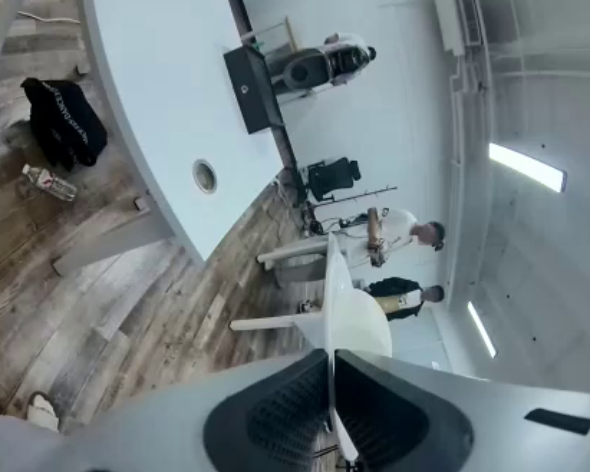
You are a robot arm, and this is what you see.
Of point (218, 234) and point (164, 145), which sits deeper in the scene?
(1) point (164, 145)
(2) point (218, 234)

(2)

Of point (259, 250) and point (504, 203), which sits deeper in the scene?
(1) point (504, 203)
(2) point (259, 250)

(1)

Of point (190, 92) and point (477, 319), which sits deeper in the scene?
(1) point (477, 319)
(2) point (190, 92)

(1)

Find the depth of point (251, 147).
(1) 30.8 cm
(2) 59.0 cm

(2)

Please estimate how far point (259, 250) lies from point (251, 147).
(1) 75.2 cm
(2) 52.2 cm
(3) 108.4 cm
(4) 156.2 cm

(4)

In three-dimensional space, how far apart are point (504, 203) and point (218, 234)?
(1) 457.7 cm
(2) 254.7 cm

(1)

